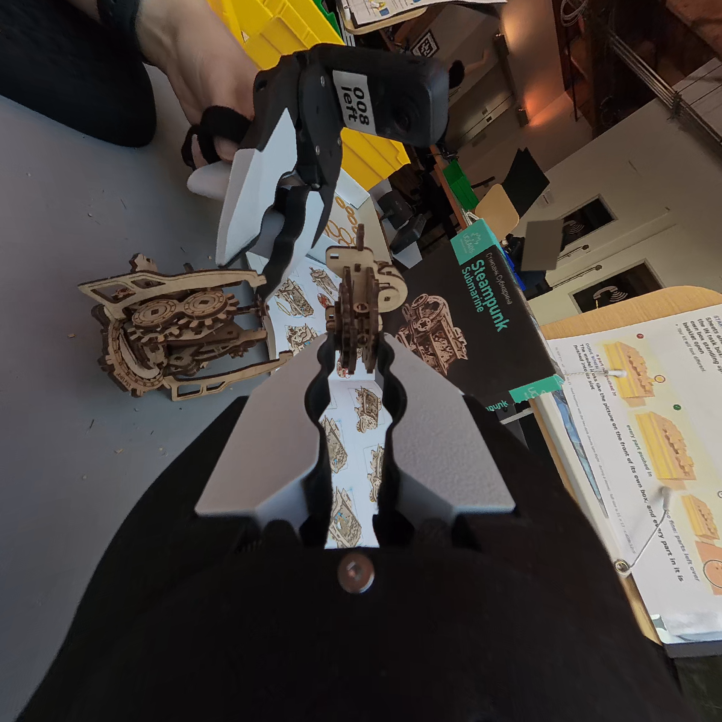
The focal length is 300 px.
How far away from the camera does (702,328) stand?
1.117 ft

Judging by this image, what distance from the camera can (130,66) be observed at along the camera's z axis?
23.8 centimetres

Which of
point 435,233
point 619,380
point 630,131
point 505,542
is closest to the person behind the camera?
point 505,542

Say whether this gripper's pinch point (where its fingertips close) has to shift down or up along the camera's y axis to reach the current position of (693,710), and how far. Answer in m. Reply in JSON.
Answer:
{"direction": "down", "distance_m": 0.060}

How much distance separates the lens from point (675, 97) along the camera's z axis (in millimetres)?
3478

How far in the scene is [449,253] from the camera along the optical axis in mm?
347

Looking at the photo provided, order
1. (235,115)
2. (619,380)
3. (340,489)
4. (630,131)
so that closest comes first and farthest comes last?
(235,115)
(340,489)
(619,380)
(630,131)

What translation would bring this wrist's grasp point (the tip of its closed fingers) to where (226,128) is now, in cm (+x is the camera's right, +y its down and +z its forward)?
(-8.1, -13.0, 3.3)

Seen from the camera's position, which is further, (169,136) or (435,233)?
(435,233)

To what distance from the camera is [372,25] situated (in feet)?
2.753

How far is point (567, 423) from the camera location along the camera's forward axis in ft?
1.163

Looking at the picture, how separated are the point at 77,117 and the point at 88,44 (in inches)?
2.64

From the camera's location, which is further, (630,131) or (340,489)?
(630,131)

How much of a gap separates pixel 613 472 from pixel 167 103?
1.894ft

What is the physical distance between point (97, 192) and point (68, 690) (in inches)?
10.15

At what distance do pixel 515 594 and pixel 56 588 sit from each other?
0.173 m

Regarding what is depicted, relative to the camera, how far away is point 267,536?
5.8 centimetres

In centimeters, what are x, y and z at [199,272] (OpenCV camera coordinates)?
(-7.5, -4.1, 14.0)

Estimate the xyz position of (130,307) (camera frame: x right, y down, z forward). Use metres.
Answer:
(-0.110, -0.026, 0.145)

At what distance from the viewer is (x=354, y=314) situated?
0.479 ft

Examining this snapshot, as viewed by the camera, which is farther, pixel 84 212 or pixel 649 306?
pixel 649 306

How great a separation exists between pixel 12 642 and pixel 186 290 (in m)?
0.148

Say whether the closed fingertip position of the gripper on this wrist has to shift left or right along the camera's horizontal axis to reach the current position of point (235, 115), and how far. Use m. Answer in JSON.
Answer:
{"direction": "left", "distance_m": 0.076}

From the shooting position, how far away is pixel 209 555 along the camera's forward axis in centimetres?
5.6

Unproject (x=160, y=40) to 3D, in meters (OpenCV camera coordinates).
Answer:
(-0.132, -0.212, 0.200)

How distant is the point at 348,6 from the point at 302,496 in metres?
1.297

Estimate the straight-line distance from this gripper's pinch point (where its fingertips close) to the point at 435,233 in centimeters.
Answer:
333.3
